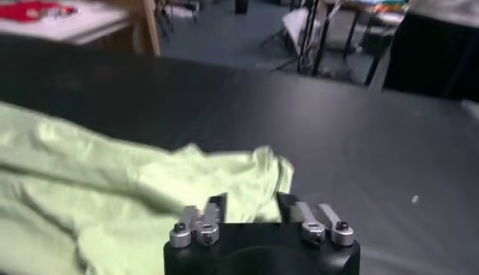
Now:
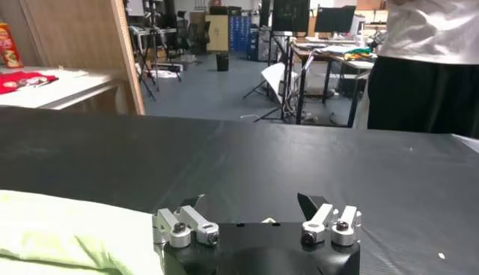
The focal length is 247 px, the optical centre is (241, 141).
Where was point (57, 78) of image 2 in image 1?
[76, 10]
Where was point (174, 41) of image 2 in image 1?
out of view
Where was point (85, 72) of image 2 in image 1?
[102, 5]
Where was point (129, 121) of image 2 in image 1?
[149, 62]
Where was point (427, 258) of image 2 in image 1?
[407, 207]
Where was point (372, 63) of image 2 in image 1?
[400, 20]
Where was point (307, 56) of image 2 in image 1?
[333, 4]
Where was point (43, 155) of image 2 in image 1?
[73, 89]
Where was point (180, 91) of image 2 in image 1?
[195, 32]
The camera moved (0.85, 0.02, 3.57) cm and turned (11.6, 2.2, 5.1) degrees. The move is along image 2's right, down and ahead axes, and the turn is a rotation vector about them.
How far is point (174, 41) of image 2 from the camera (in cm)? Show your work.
In image 1: out of view, so can't triangulate
Estimated depth ≈ 608.5 cm
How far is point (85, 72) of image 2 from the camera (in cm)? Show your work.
In image 1: (102, 5)
Lens distortion: small
Corrected for the turn = (102, 5) rotated by (-11.6, -2.2, -5.1) degrees = (92, 74)
Disparity in x = 92 − 85 = 7 px, too small to triangulate
Estimated depth ≈ 113.9 cm
